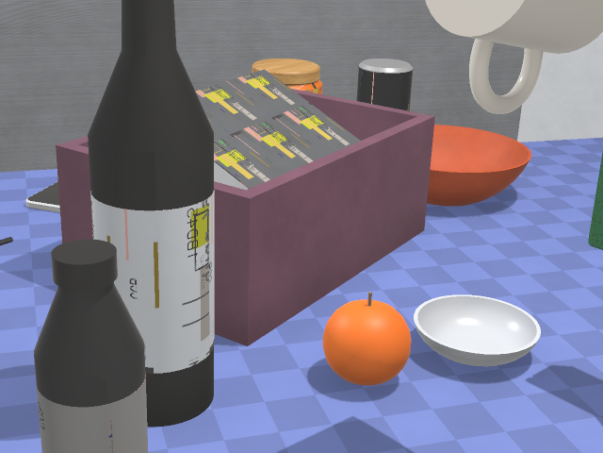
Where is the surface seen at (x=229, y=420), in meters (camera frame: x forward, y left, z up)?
(0.591, 0.048, -0.128)

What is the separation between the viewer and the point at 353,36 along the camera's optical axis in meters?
1.434

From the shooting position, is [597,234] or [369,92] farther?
[369,92]

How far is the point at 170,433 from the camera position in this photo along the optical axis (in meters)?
0.575

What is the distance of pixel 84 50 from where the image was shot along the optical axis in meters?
1.318

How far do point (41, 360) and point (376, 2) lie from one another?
111.3 centimetres

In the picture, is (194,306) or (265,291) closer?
(194,306)

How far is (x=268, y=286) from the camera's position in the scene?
2.256 ft

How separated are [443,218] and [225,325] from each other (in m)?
0.345

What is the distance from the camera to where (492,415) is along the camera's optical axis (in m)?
0.607

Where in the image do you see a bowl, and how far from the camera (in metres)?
(476, 329), 0.711 metres

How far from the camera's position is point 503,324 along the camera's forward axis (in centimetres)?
70.9

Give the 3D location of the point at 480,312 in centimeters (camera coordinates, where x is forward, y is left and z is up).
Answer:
(72.0, -14.4, -6.9)

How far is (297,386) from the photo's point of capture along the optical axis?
2.075 ft

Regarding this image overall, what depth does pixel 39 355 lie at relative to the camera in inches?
16.72

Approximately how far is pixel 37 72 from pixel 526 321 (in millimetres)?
884

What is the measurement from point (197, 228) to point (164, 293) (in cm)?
4.4

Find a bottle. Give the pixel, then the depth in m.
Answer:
(89, 359), 0.416 m

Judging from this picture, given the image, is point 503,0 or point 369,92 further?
point 369,92
